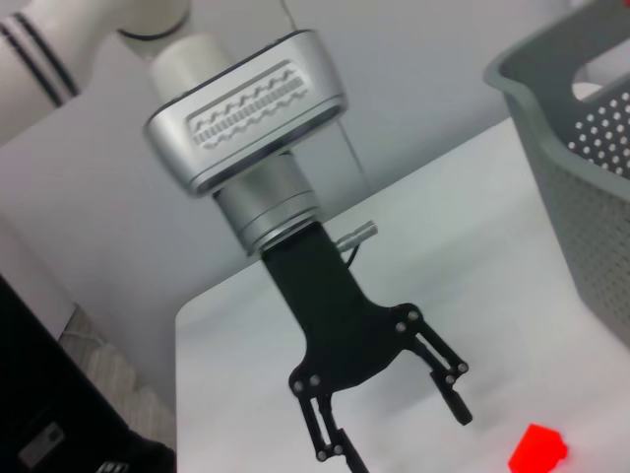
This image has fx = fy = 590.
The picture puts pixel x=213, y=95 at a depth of 31.6 centimetres.
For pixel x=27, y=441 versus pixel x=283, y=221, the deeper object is pixel x=27, y=441.
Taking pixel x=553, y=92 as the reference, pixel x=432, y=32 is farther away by 31.5 centimetres.
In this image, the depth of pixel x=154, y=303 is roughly 76.5 centimetres.
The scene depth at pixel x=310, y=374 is 36.0 centimetres.
